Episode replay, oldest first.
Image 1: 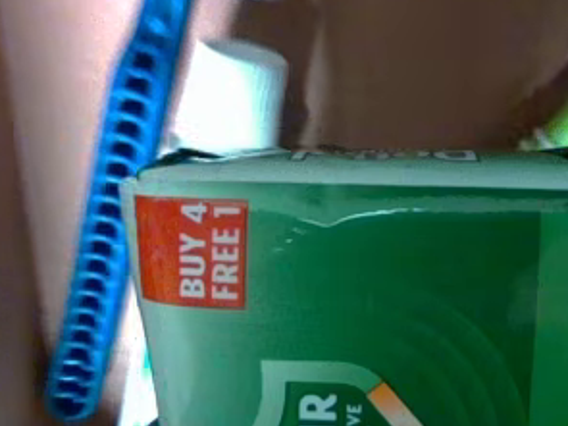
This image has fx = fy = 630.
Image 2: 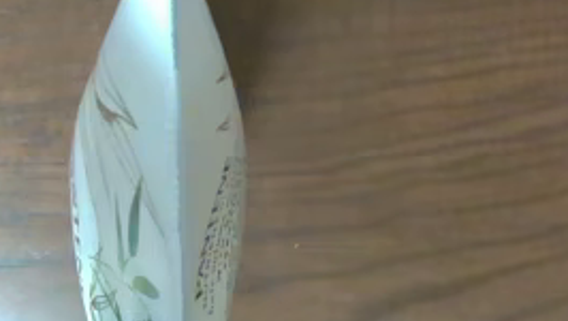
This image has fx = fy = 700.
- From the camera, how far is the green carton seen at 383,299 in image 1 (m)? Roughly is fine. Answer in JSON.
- {"result_m": 0.06}
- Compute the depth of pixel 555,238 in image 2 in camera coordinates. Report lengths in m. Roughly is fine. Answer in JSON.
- {"result_m": 0.30}
